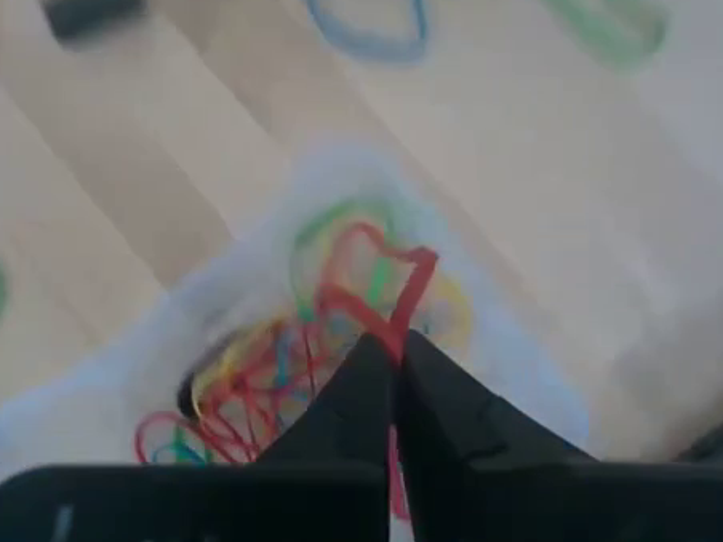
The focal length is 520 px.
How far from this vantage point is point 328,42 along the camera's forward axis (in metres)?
0.26

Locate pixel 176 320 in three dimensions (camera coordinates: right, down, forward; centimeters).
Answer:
(-9.6, 2.6, 26.7)

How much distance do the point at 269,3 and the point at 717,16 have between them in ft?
0.69

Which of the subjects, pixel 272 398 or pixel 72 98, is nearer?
pixel 272 398

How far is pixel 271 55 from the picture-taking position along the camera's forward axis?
0.845 ft

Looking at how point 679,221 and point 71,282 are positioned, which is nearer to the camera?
point 679,221

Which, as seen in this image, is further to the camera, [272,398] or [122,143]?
[122,143]

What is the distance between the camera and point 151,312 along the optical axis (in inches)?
10.55

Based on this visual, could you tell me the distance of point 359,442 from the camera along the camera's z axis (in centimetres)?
6.0

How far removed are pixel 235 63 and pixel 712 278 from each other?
9.87 inches

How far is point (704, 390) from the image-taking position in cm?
25.1

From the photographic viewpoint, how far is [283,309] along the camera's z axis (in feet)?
0.86

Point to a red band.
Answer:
(381,288)

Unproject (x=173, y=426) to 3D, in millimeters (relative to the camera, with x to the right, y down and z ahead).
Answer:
(-99, 81, 269)

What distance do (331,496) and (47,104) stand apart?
0.995 feet

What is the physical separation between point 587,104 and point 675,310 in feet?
0.34

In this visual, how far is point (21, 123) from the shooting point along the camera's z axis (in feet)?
0.88

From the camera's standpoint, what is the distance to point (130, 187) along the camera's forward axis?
26.6cm
